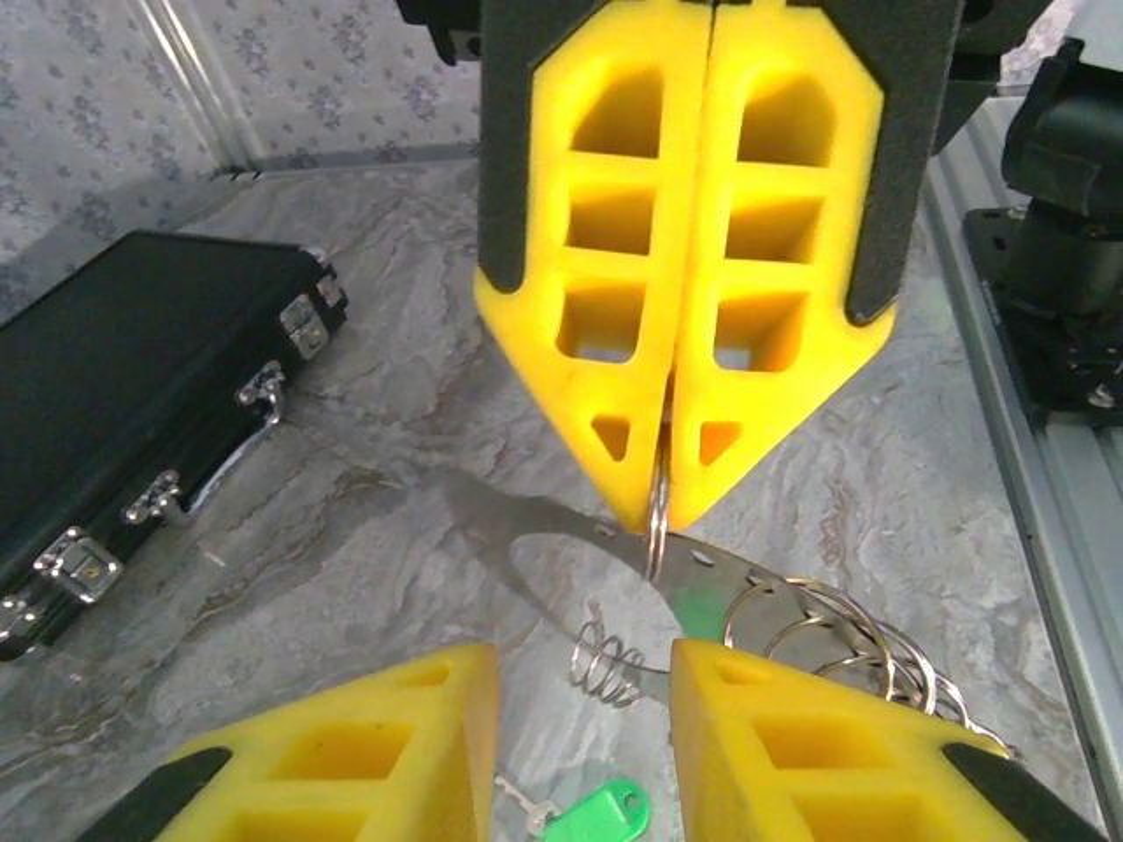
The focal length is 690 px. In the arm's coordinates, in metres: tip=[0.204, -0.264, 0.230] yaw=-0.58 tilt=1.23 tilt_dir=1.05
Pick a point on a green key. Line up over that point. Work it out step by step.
Green key: pixel (607, 814)
Going straight down, the gripper lands: below the image
Gap right in the image: about -0.025 m
Gap up in the image: about 0.038 m
Image right, in the arm's axes = (cos(yaw), sin(yaw)) = (cos(-0.58), sin(-0.58)) = (0.836, -0.548)
Image up, in the arm's axes = (-sin(yaw), cos(yaw)) = (0.548, 0.836)
Move = gap right * image right + gap up * image up = -0.025 * (0.836, -0.548) + 0.038 * (0.548, 0.836) = (0.000, 0.045) m
Goal = tip + move = (0.204, -0.264) + (0.000, 0.045) = (0.204, -0.219) m
Length of the move = sqrt(0.000^2 + 0.045^2) = 0.045 m
Lined up before the move (within 0.02 m)? 0.045 >= 0.02, so no
